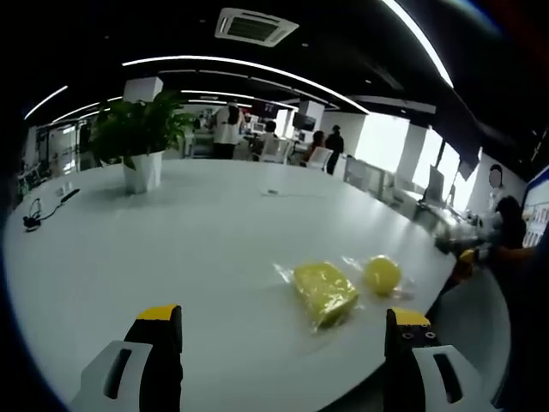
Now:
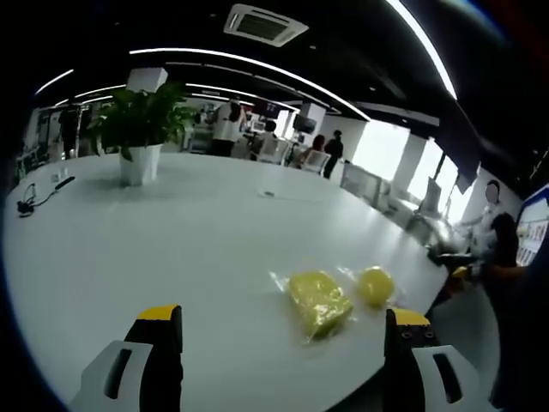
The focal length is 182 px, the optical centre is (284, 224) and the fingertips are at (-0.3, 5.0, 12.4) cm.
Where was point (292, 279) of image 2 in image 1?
[296, 271]
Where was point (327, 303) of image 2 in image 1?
[332, 292]
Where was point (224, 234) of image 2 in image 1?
[228, 233]
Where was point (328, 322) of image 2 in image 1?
[334, 311]
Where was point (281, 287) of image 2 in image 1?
[286, 278]
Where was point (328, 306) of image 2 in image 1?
[334, 295]
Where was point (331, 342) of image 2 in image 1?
[338, 331]
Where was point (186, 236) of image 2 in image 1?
[192, 237]
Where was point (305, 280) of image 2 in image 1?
[309, 271]
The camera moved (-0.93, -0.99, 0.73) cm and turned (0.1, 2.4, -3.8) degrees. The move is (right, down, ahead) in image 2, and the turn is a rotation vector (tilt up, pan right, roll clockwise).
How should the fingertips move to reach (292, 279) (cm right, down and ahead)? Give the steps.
In image 1: (296, 271)
Lens distortion: small
Without the rotation = (296, 271) rotated by (-0.1, -2.4, 3.8) degrees = (285, 272)
Shift in x = 285 - 292 = -7 px, too small to triangulate
Depth ≈ 25.7 cm
Right of the camera ≈ 1.2 cm
Down from the camera ≈ 8.1 cm
Offset = (right, down, depth) - fingertips = (1.2, 8.1, 25.7) - (-0.3, 5.0, 12.4) = (1.5, 3.1, 13.3) cm
Would closing now pinch that exact spot? no
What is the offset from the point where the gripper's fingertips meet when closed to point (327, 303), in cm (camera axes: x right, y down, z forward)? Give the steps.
In image 1: (332, 292)
Lens distortion: small
Without the rotation = (332, 292) rotated by (-0.1, -2.4, 3.8) degrees = (319, 294)
Shift in y = 294 - 303 = -9 px, too small to triangulate
Depth ≈ 22.6 cm
Right of the camera ≈ 5.8 cm
Down from the camera ≈ 10.7 cm
Offset = (right, down, depth) - fingertips = (5.8, 10.7, 22.6) - (-0.3, 5.0, 12.4) = (6.1, 5.7, 10.2) cm
Would closing now pinch that exact spot? no
